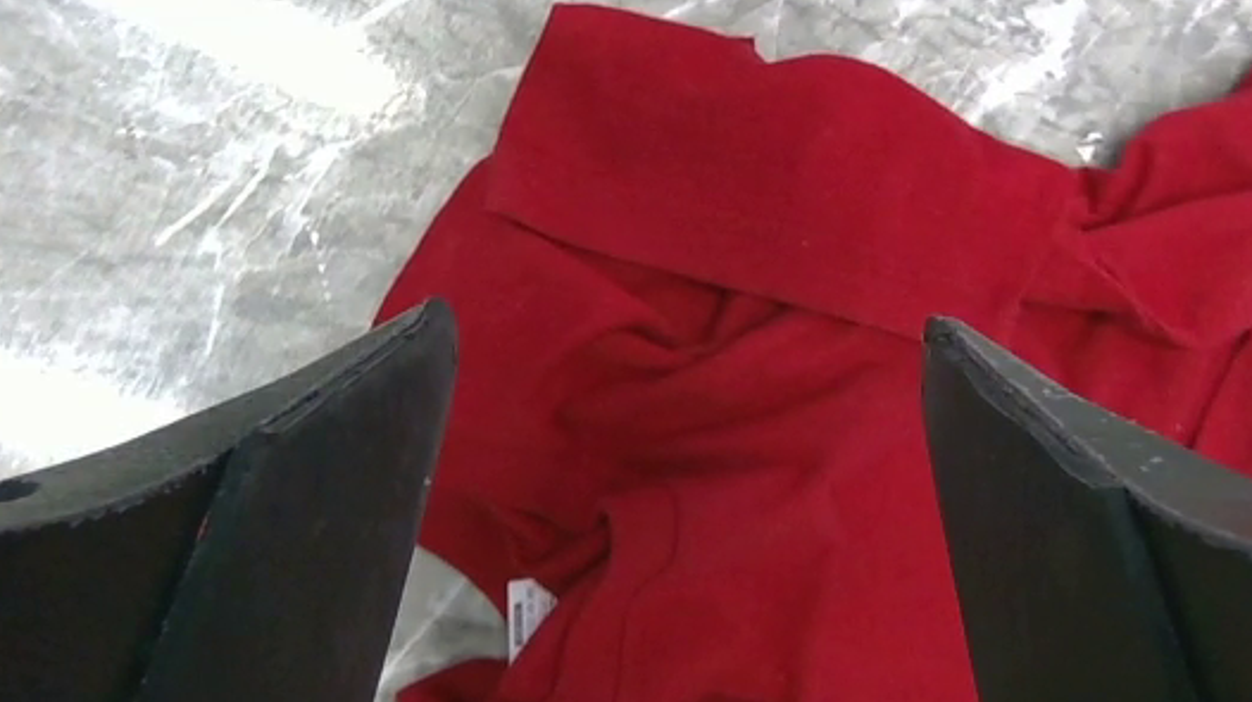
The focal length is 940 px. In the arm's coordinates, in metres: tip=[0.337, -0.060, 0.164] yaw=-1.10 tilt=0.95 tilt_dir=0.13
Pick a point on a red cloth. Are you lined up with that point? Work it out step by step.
Red cloth: pixel (696, 258)
Going straight down, the gripper lands at: (510, 277)
Gap right in the image ≈ 0.058 m
Gap up in the image ≈ 0.005 m
Image right, in the arm's axes = (cos(yaw), sin(yaw)) = (cos(-1.10), sin(-1.10)) = (0.454, -0.891)
Image up, in the arm's axes = (-sin(yaw), cos(yaw)) = (0.891, 0.454)
Move = gap right × image right + gap up × image up = 0.058 × (0.454, -0.891) + 0.005 × (0.891, 0.454) = (0.031, -0.049) m
New position = tip + move = (0.337, -0.060) + (0.031, -0.049) = (0.368, -0.109) m
Length of the move = √(0.031² + (-0.049)²) = 0.058 m
Lined up (within 0.02 m)? 0.058 ≥ 0.02, so no
